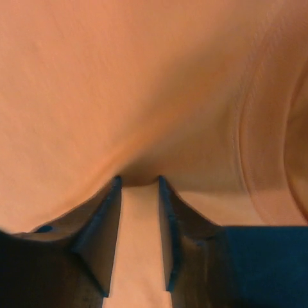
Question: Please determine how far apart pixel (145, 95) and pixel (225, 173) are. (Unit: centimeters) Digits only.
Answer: 6.2

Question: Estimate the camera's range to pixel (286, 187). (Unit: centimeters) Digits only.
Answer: 14.1

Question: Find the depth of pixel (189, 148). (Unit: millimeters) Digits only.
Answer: 137

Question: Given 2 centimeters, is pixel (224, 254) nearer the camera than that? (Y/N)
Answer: N

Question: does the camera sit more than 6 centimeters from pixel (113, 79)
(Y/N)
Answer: Y

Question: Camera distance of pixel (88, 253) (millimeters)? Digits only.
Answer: 70

